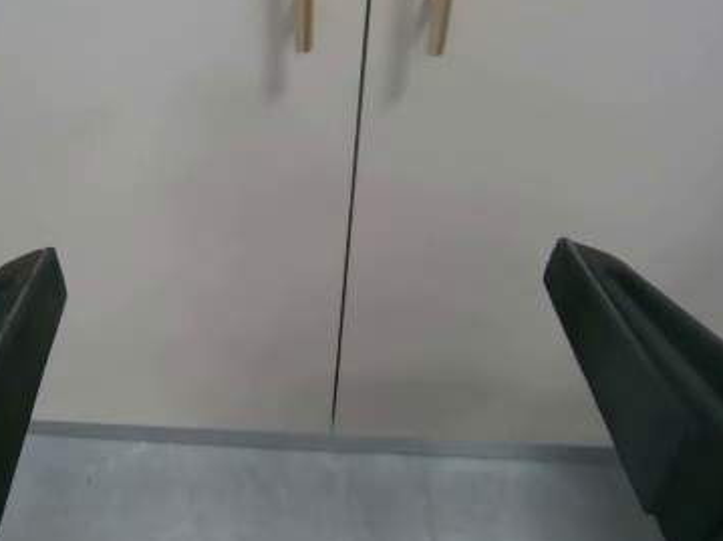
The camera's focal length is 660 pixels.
foreground pick, the spot at (395, 123) vs the spot at (359, 361): The spot at (395, 123).
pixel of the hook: Not found.
dist the spot at (107, 501) to the spot at (99, 79): 0.575 metres.
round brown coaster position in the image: Not in frame.
